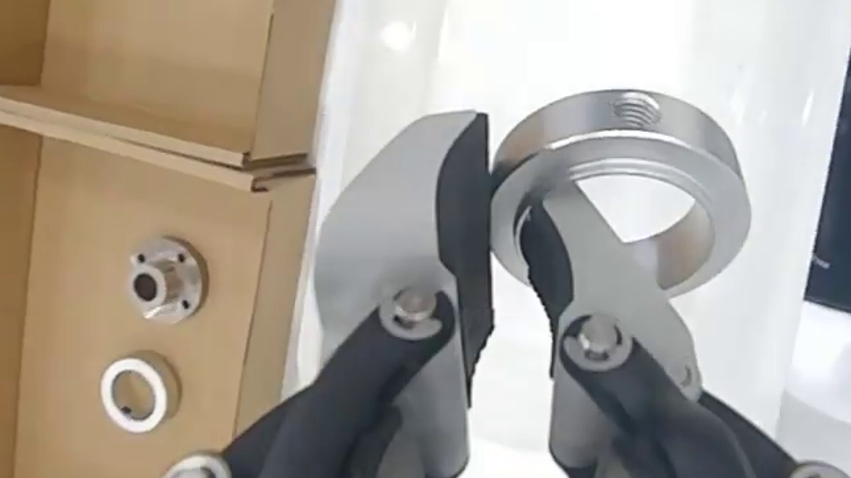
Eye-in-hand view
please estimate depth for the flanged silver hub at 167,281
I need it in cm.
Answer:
38.5
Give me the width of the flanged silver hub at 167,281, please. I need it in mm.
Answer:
48
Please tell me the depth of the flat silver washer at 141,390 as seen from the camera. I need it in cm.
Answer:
41.6
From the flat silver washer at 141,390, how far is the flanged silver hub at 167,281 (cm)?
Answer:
9.2
